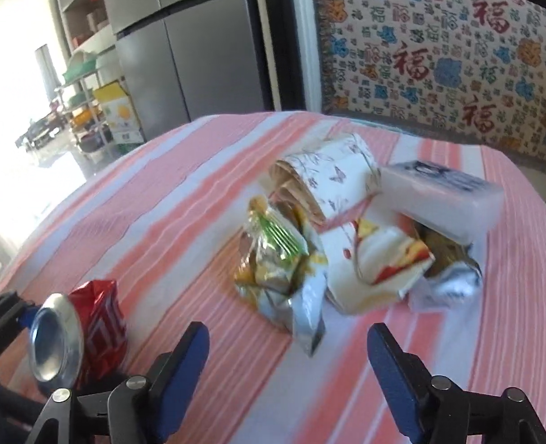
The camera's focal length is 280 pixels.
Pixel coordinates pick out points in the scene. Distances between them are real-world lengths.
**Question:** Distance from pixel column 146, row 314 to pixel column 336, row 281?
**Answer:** About 13.2 cm

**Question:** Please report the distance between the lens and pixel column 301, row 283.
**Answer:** About 13.0 cm

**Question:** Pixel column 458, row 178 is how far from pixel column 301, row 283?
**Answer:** About 14.4 cm

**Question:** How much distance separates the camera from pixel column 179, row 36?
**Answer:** About 90.9 cm

